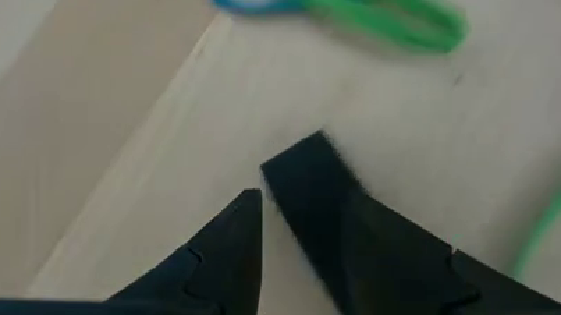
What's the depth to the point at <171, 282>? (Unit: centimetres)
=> 6.3 centimetres
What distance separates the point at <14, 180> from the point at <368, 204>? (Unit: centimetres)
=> 10.2 centimetres
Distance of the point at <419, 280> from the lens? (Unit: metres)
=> 0.068 metres
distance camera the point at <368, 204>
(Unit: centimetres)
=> 9.9 centimetres
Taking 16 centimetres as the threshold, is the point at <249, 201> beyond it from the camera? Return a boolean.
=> False
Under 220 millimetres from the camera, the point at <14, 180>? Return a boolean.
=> True
